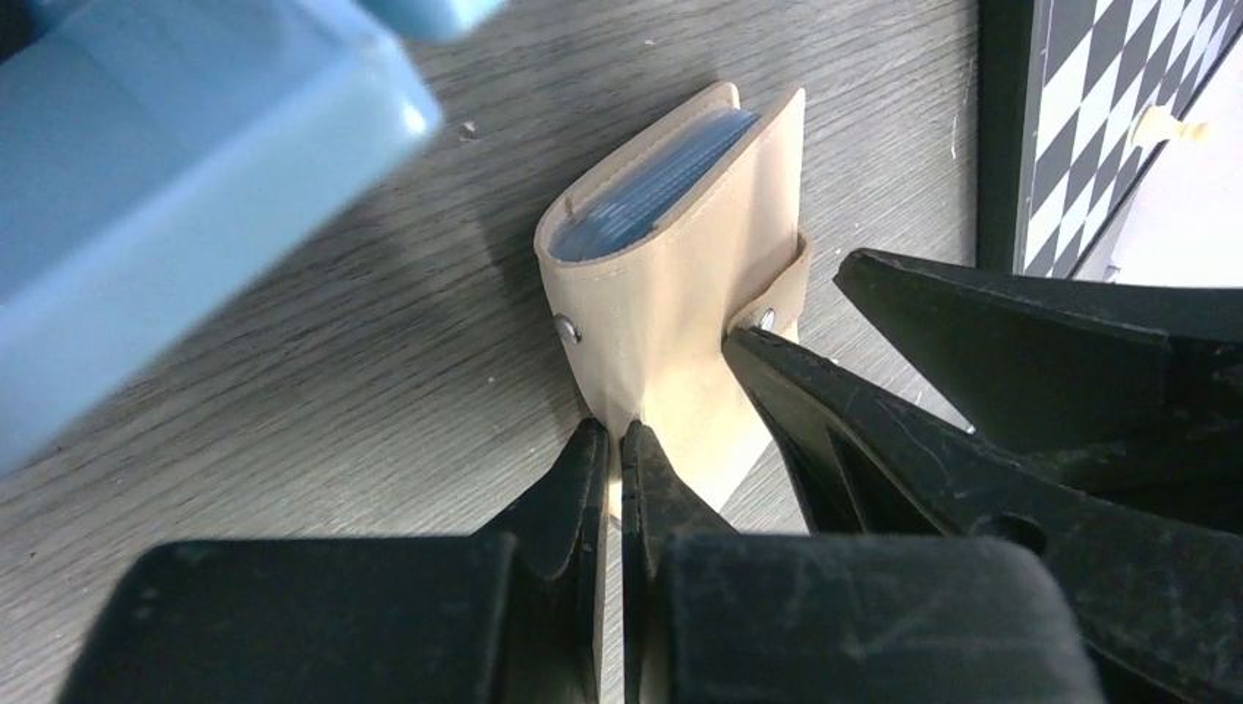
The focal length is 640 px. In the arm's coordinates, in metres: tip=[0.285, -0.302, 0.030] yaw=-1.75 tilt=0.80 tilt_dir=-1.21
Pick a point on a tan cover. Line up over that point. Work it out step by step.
Tan cover: at (654, 299)
Where the gripper would land: (570, 406)
Gap right in the image ~ -0.002 m
Gap up in the image ~ 0.039 m
Image right, in the arm's axes = (cos(yaw), sin(yaw)) = (cos(-1.75), sin(-1.75)) = (-0.178, -0.984)
Image up, in the arm's axes = (-sin(yaw), cos(yaw)) = (0.984, -0.178)
Move = gap right * image right + gap up * image up = -0.002 * (-0.178, -0.984) + 0.039 * (0.984, -0.178) = (0.039, -0.005) m
Goal = tip + move = (0.285, -0.302) + (0.039, -0.005) = (0.324, -0.307) m
Distance to move = sqrt(0.039**2 + (-0.005)**2) = 0.039 m
Already lined up (within 0.02 m)? 0.039 >= 0.02, so no
